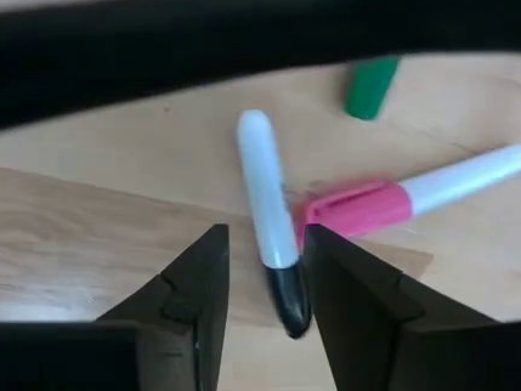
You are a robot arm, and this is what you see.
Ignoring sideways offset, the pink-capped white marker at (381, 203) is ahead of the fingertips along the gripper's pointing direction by 2.1 cm.
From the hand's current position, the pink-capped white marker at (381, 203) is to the right.
